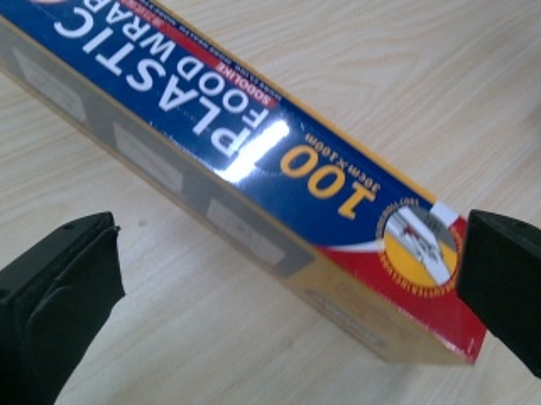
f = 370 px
I want to know how far the spot at pixel x=105, y=280 is from the camera. A rough figure will do. Reply in plain English.
=> Approximately 8 centimetres.
Looking at this photo, would you say the spot at pixel x=31, y=142 is nearer to the camera than the spot at pixel x=283, y=154? Answer yes or no.
=> no
Between the spot at pixel x=283, y=154 and the spot at pixel x=105, y=280, what's the distance? A rough figure will do. Reply in plain English.
=> It's about 7 centimetres.
